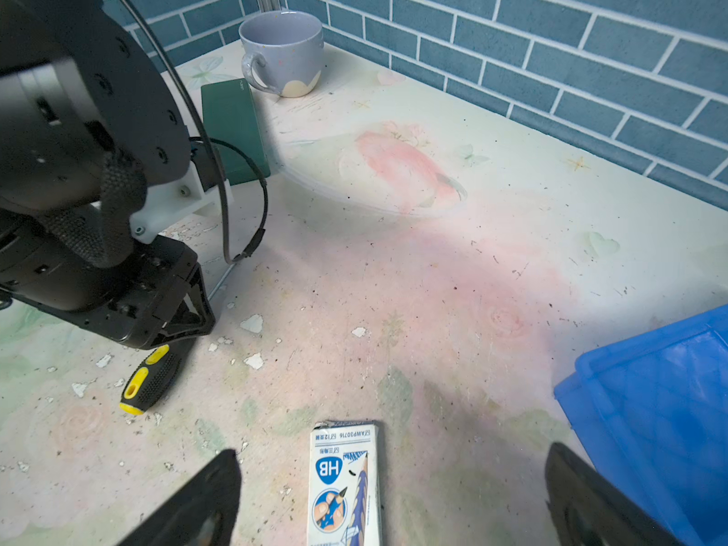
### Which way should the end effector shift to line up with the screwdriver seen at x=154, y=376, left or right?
left

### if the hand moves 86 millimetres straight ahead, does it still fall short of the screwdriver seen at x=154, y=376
Yes

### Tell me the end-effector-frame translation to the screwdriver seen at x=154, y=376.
Left 183 millimetres, down 84 millimetres and forward 122 millimetres

